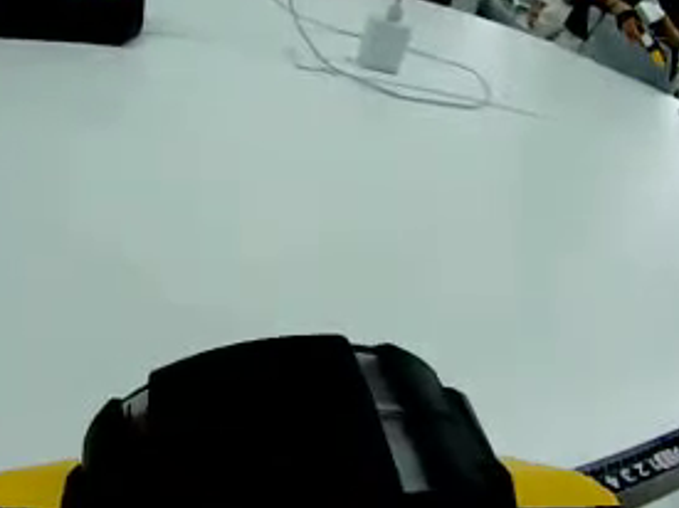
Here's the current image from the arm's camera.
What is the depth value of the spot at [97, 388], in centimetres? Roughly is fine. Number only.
16
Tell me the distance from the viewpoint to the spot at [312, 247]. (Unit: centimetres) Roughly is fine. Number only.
25
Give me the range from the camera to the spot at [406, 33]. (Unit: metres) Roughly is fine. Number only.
0.47
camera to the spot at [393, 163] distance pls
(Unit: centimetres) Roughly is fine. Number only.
35
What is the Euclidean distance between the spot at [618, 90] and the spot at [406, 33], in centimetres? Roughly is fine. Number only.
76
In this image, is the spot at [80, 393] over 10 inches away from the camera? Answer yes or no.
no
